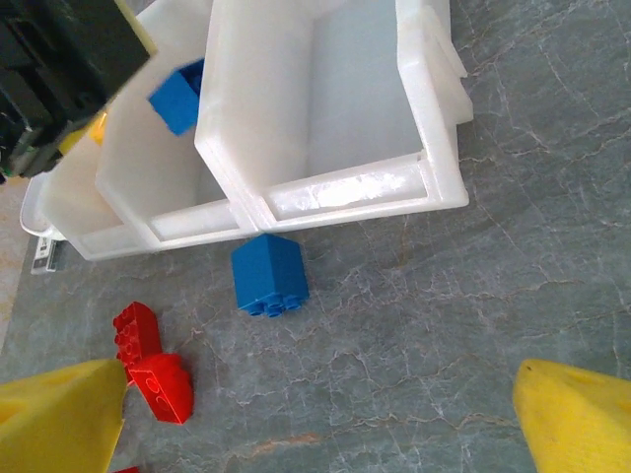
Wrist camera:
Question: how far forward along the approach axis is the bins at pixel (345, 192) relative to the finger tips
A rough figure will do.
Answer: About 11 cm

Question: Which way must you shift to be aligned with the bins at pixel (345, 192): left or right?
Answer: Right

